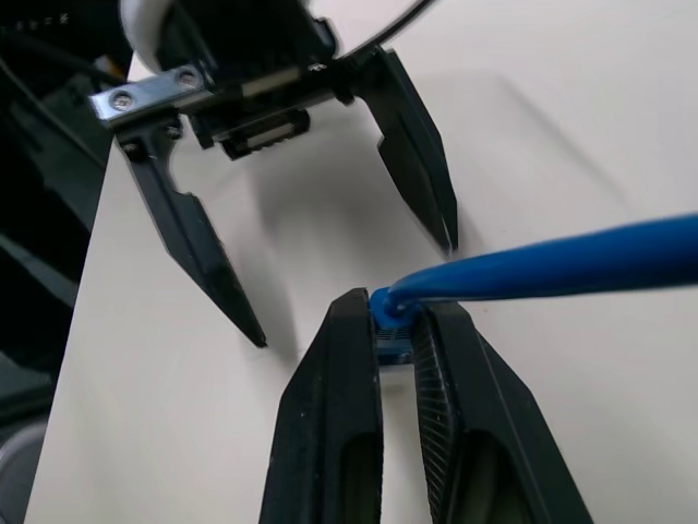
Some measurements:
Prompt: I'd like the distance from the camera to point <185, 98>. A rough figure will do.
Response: roughly 13 cm

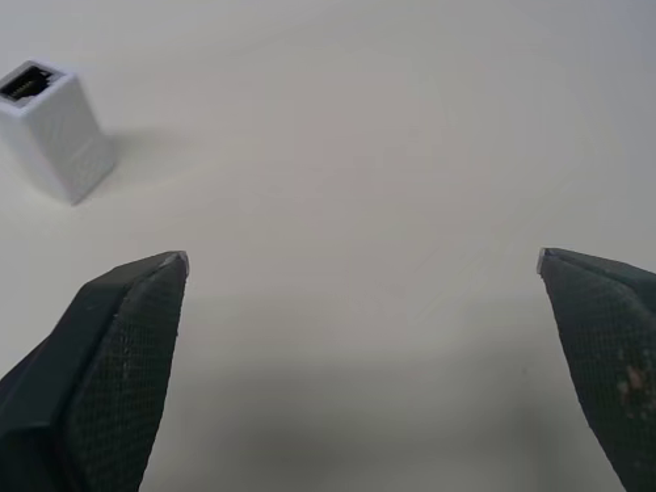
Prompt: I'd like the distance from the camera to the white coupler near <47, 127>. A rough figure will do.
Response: roughly 14 cm

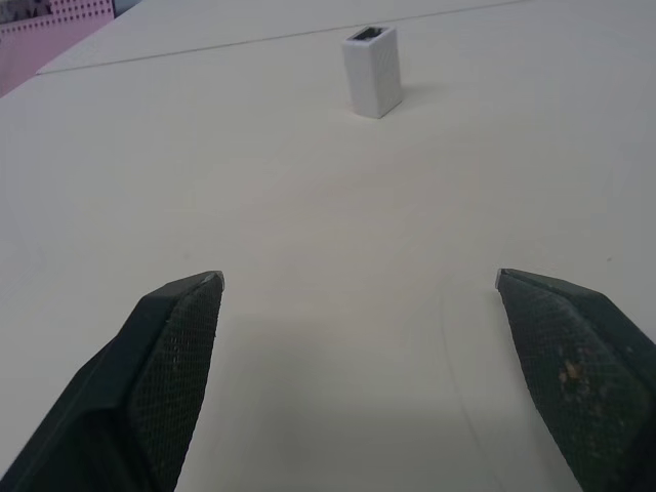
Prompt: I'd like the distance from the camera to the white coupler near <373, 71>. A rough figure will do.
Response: roughly 19 cm

